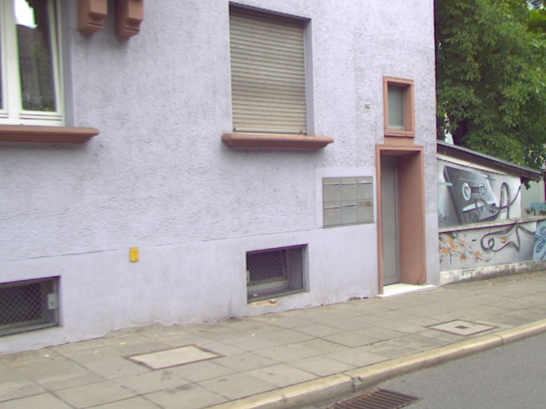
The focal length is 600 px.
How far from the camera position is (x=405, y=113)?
1016 centimetres

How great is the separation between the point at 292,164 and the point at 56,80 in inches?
132

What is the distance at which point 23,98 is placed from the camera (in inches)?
244

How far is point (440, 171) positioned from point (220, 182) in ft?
17.6

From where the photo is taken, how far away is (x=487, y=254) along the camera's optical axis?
39.5 feet

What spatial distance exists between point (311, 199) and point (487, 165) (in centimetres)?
542

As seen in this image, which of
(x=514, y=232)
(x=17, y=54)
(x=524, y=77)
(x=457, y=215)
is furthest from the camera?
(x=524, y=77)

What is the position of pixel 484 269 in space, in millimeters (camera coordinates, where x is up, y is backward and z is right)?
(-1200, -11823, 4062)

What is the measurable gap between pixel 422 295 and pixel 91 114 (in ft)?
18.3

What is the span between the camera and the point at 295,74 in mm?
8512

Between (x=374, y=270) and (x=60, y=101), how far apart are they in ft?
17.7

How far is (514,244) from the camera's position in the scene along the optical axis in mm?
12743

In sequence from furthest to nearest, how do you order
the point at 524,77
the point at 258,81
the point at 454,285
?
the point at 524,77, the point at 454,285, the point at 258,81

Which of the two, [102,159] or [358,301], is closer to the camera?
[102,159]

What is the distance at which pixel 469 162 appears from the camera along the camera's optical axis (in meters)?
11.9

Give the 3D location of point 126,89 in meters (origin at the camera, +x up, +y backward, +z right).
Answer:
(1.23, -6.62, -1.62)

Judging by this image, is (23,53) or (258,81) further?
(258,81)

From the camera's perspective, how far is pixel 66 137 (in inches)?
243

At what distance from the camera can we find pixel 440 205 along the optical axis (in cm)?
1128

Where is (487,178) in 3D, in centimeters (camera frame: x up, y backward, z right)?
(51, -1241, 433)

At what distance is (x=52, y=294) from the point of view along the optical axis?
615cm

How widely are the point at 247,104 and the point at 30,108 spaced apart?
287 centimetres

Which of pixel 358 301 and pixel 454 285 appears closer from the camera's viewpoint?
pixel 358 301
